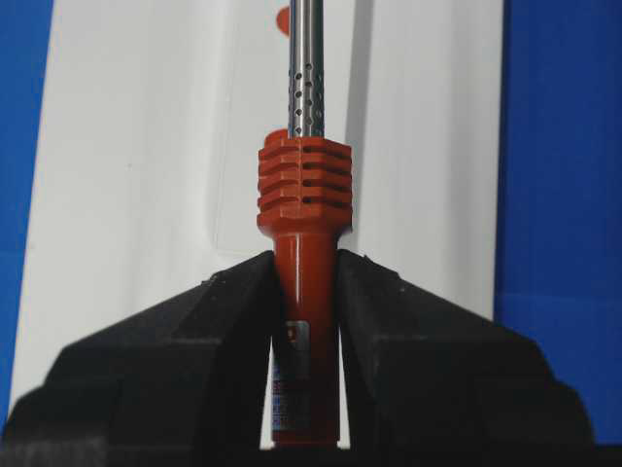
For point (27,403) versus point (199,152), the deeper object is point (199,152).
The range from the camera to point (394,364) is 79mm.
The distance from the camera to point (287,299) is 150mm.
